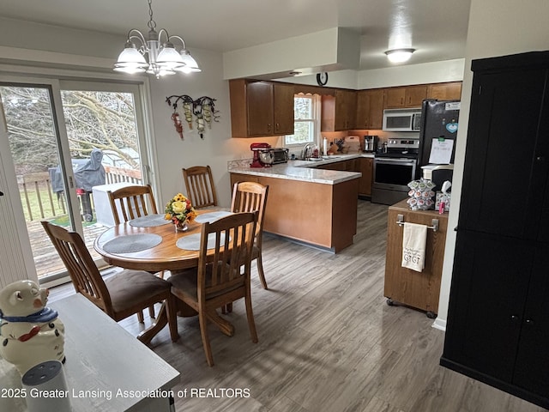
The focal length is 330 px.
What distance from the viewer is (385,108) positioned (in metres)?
6.14

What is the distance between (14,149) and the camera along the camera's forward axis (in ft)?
9.48

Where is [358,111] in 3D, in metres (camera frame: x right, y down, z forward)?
(1.68, -1.89, 6.51)

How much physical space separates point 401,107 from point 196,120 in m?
3.83

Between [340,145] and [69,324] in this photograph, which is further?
[340,145]

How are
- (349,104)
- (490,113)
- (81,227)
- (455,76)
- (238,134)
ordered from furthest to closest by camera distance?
(349,104)
(455,76)
(238,134)
(81,227)
(490,113)

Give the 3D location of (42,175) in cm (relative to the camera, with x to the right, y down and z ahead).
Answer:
(-218, -29, 308)

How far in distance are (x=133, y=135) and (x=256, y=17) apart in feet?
6.08

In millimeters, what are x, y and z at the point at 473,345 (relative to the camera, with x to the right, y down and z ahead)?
(1164, 813, 1909)

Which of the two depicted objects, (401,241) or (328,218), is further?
(328,218)

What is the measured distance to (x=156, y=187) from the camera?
3.83 metres

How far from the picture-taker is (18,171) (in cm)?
293

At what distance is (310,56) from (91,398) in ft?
10.9

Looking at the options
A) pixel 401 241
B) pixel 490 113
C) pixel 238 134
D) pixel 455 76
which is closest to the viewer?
pixel 490 113

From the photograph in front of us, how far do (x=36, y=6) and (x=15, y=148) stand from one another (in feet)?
3.96

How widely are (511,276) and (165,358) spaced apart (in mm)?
2114

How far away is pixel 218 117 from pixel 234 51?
0.83 m

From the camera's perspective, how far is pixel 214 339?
2.36 metres

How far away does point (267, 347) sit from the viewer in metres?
2.26

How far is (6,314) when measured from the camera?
2.83 ft

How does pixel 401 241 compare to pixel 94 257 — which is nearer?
pixel 401 241

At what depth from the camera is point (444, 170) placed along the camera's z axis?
2512 millimetres

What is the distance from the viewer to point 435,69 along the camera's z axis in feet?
17.9
